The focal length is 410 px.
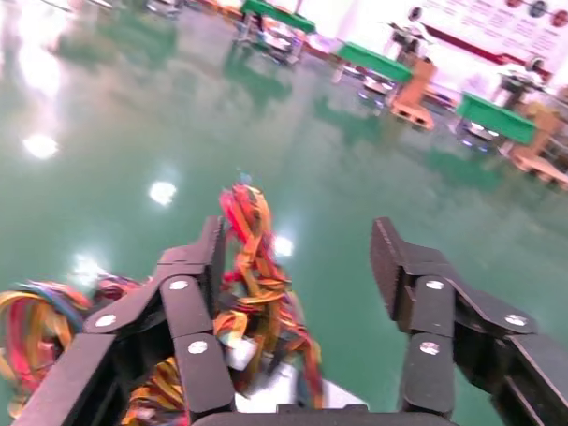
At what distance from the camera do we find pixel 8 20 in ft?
11.030

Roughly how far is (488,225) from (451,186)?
1.814ft

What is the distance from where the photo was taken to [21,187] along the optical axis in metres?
1.802

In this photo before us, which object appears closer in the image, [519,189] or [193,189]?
[193,189]

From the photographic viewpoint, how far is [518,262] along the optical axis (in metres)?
3.064

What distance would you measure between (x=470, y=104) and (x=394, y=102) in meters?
0.976

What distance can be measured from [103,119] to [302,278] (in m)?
1.653

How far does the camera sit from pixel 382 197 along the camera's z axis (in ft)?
10.240

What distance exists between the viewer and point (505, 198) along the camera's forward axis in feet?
13.337

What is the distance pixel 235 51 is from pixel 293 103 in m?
1.394

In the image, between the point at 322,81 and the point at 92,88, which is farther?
the point at 322,81

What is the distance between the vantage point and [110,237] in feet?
5.736

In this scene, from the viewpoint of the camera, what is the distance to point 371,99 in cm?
521.0

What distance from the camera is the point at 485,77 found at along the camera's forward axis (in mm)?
5710

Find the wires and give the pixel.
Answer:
(247, 271)

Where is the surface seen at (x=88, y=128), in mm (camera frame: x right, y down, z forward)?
(-1177, -505, 2419)

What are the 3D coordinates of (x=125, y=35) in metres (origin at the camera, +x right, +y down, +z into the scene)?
(-1.608, -1.804, 4.107)
